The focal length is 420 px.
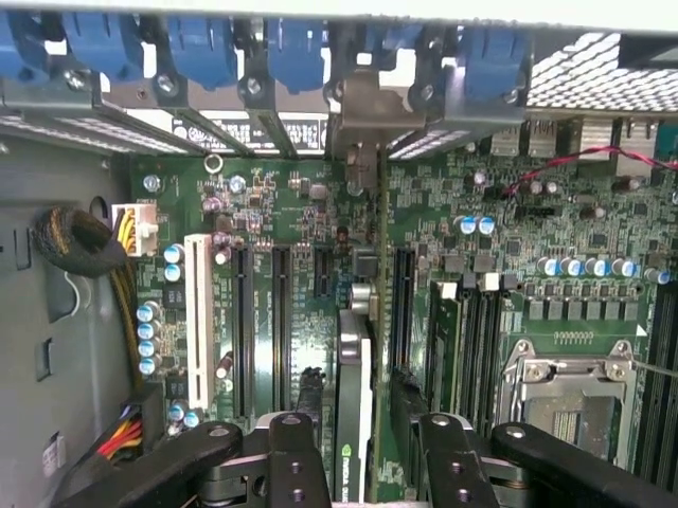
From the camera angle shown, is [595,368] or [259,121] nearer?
[259,121]

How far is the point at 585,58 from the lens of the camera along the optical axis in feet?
0.37

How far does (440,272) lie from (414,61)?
135 millimetres

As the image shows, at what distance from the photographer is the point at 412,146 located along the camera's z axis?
14.7cm

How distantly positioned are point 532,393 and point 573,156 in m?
0.13

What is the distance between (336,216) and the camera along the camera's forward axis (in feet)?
0.69

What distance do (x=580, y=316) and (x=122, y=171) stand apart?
0.804 ft

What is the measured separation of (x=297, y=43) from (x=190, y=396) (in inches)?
7.06

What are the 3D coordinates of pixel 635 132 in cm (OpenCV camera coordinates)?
(13.1, -5.6, 18.2)

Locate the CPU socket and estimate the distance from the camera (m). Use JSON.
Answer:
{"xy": [567, 391], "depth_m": 0.224}

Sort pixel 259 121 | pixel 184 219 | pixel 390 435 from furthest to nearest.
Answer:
1. pixel 390 435
2. pixel 184 219
3. pixel 259 121

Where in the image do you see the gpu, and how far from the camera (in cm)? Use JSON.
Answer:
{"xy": [355, 401], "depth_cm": 15.3}

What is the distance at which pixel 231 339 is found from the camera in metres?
0.22

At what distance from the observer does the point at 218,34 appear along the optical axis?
82mm

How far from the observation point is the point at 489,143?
194 mm

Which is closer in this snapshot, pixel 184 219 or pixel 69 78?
pixel 69 78

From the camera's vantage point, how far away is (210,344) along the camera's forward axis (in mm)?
210

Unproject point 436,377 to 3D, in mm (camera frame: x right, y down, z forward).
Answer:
(50, 60, 212)

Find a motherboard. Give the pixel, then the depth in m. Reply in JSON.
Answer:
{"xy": [307, 211], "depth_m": 0.210}

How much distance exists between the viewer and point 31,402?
148 mm
